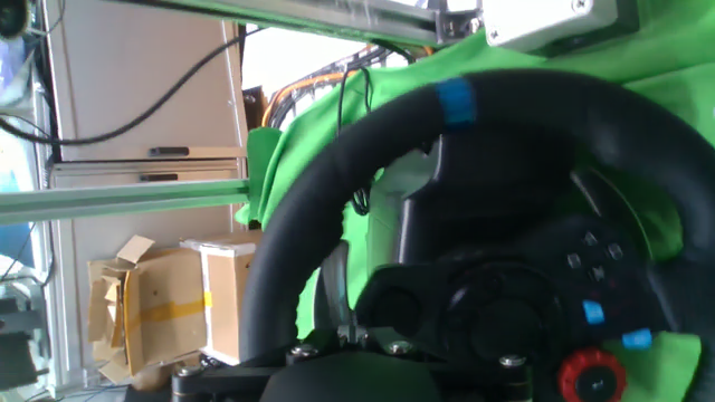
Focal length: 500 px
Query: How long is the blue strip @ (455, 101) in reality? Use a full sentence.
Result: Physically, the blue strip @ (455, 101) is about 2.3 centimetres in length.
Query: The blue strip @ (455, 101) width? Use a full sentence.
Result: Measured across, the blue strip @ (455, 101) comes to 1.6 centimetres.
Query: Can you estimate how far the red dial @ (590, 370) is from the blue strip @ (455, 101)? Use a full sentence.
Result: The straight-line distance between the blue strip @ (455, 101) and the red dial @ (590, 370) is 15.7 centimetres.
